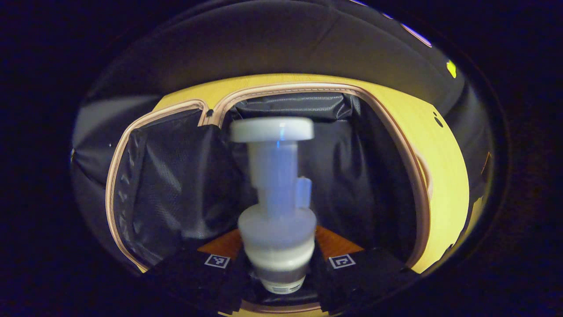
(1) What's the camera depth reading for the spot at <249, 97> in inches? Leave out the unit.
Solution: 7.2
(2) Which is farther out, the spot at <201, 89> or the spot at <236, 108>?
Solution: spot at <201, 89>
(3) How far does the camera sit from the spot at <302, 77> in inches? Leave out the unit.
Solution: 12.1
